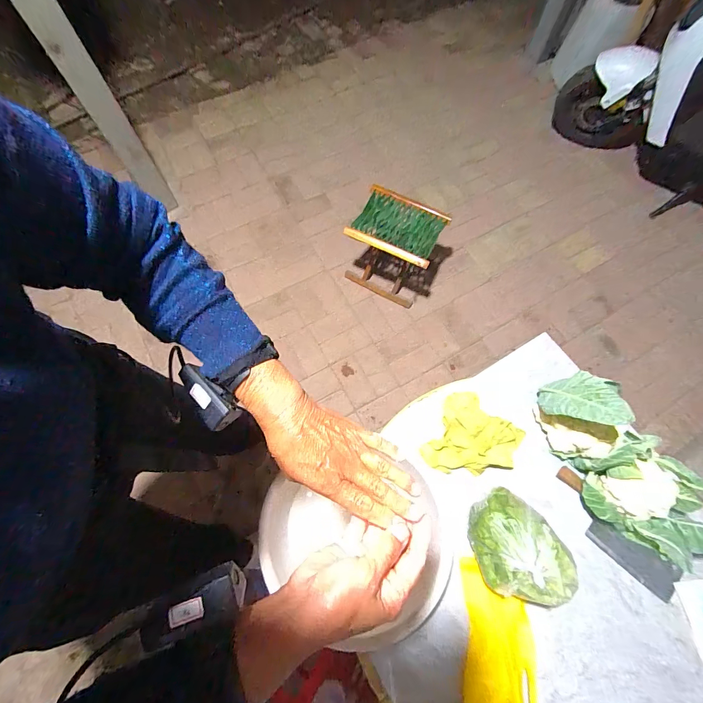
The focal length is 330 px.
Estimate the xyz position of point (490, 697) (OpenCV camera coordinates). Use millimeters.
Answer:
(255, 636, 607)

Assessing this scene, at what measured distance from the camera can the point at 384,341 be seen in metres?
1.29

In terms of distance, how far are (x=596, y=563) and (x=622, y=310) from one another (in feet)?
3.26

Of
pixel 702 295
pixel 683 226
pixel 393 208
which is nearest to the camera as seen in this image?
pixel 393 208

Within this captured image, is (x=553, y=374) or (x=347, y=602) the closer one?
(x=347, y=602)

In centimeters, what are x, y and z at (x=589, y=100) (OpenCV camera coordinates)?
(99.5, -104.8, 138.2)

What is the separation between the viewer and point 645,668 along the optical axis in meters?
0.62

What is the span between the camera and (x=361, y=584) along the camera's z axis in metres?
0.26

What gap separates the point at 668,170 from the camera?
4.536ft

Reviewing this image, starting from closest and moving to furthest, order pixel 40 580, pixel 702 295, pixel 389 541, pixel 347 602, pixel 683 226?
pixel 347 602
pixel 389 541
pixel 40 580
pixel 702 295
pixel 683 226

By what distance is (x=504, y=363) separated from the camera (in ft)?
2.75

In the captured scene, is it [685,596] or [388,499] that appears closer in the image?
[388,499]

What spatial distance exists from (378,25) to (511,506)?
214.1 cm

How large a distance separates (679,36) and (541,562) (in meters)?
1.68

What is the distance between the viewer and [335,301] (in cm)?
134.0

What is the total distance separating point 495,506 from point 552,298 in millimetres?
978

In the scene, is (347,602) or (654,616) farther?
(654,616)

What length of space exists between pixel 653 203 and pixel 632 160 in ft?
0.70

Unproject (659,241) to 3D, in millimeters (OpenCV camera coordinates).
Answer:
(1269, -454, 1361)

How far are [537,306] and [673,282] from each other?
52.6cm

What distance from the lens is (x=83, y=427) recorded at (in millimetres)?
418

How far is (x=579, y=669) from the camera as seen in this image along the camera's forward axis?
63.0 cm

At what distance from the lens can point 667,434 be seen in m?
1.12
